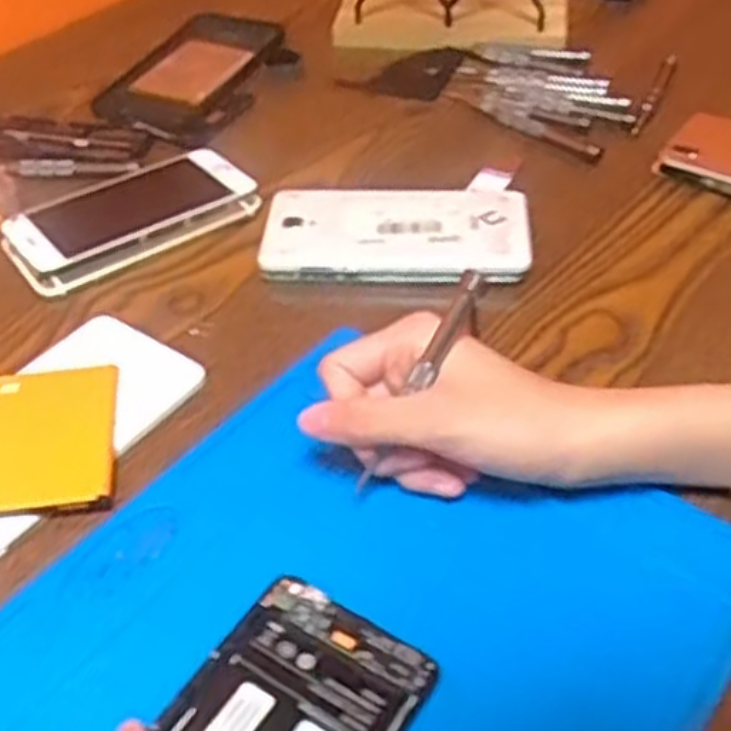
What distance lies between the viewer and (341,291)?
1.763ft

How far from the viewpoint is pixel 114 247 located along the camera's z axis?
1.824ft

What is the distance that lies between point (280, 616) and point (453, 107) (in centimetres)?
38.4

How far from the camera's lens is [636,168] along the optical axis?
605 millimetres

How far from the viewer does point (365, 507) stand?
427mm

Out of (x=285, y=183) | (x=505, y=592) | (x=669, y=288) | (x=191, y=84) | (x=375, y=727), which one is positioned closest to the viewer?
(x=375, y=727)

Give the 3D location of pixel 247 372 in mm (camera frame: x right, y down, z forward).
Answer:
(-57, 3, 498)

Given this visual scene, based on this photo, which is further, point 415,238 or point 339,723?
point 415,238

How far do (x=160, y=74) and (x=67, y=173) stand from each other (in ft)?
0.389

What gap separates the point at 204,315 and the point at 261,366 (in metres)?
0.047

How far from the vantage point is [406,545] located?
0.410 m

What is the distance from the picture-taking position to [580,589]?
400 mm

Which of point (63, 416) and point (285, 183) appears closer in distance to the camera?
point (63, 416)

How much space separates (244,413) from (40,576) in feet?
0.364

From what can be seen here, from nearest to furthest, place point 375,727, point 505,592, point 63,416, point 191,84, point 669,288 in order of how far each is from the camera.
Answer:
point 375,727 → point 505,592 → point 63,416 → point 669,288 → point 191,84

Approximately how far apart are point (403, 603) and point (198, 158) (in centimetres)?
33.3

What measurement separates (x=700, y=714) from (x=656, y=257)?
263mm

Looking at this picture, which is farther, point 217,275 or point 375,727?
point 217,275

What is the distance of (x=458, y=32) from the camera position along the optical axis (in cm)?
71.4

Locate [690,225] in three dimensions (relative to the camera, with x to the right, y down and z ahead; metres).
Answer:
(0.183, -0.079, 0.567)

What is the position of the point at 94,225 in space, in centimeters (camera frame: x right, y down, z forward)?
(-15.2, -7.8, 56.9)

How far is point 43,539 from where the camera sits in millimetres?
424

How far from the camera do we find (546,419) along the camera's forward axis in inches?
15.80
